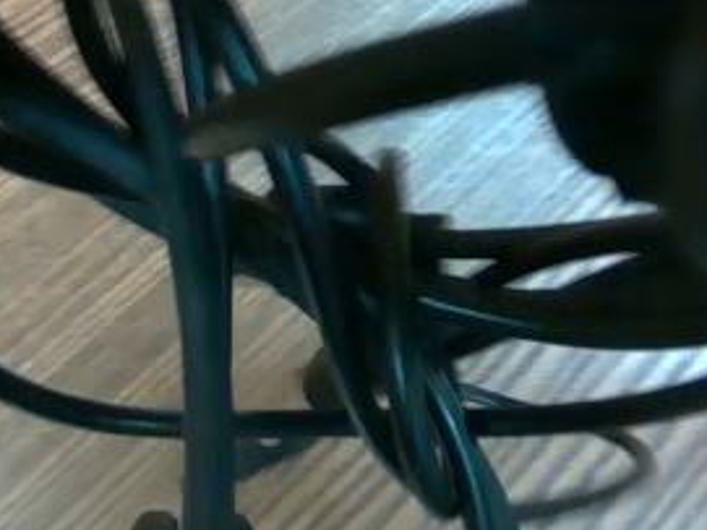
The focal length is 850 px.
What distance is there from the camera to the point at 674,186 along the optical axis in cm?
4.0

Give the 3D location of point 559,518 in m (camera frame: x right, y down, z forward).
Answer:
(0.053, 0.068, 0.240)

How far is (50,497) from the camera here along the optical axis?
18.8cm

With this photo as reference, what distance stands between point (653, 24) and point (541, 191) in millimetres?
223

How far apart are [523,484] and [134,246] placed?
0.121 meters

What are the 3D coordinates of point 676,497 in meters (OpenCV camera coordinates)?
(0.088, 0.065, 0.256)

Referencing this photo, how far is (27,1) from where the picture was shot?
8.06 inches

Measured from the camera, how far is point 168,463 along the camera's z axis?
0.200 m

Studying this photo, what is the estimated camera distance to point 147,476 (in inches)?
7.79

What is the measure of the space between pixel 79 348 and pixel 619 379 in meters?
0.151

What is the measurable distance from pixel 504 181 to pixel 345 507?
0.102 meters

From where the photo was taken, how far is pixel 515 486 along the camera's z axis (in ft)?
0.774

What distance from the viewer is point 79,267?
199mm

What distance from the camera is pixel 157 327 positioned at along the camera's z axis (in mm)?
205

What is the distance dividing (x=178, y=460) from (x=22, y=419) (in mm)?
39

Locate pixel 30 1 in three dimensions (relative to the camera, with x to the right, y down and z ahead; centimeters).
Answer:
(-8.3, -6.8, 20.5)

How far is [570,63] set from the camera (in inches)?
1.59
